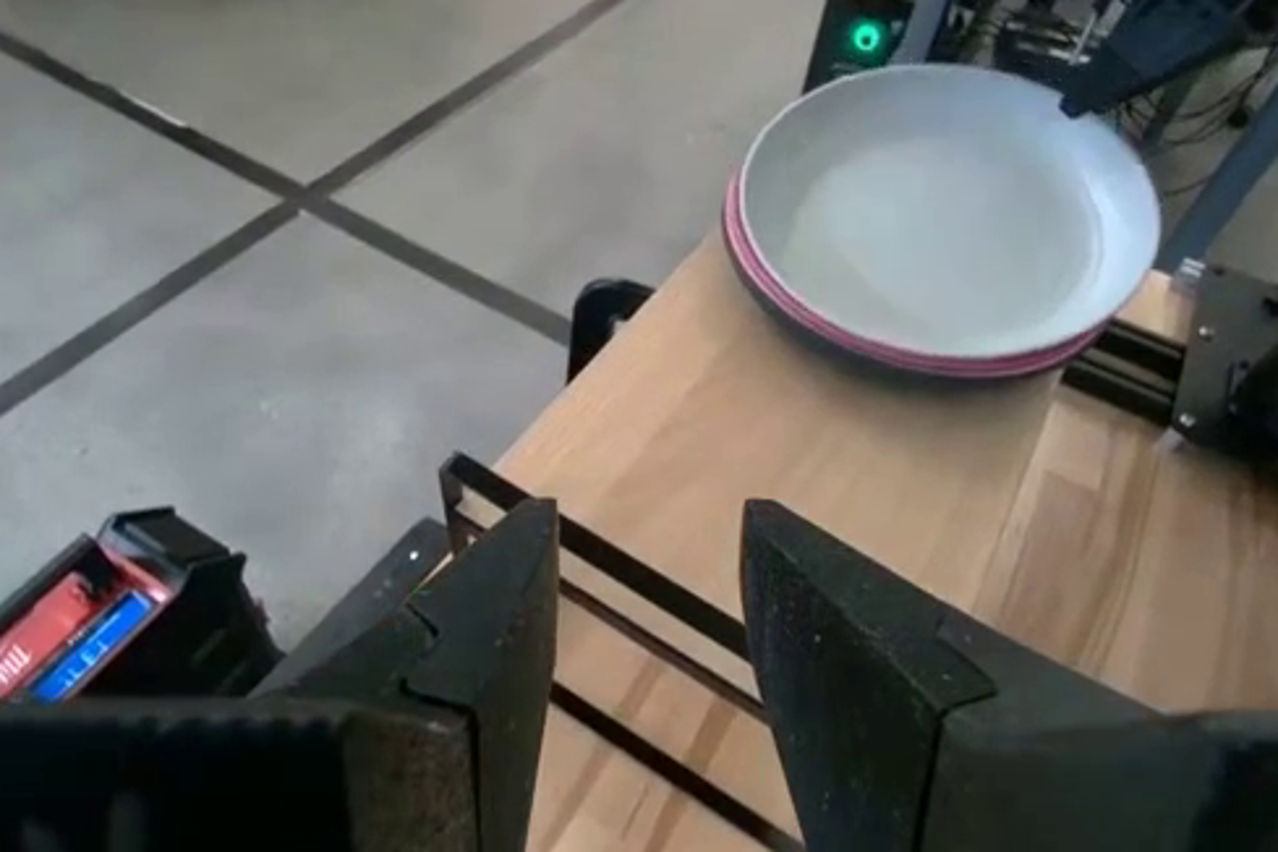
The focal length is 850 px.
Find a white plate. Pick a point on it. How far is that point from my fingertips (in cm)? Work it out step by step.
Where the fingertips would meet: at (661, 539), depth: about 11.0 cm
White plate: at (952, 210), depth: about 45.5 cm
Forward = object depth - fingertip depth = 45.5 - 11.0 = 34.5 cm
Right of the fingertips: about 18.9 cm
Down from the fingertips: about -11.7 cm
Total distance = sqrt(forward^2 + right^2 + down^2) = sqrt(34.5^2 + 18.9^2 + (-11.7)^2) = 41.0 cm
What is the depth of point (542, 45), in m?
2.668
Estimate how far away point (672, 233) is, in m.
2.067
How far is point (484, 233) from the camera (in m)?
2.040
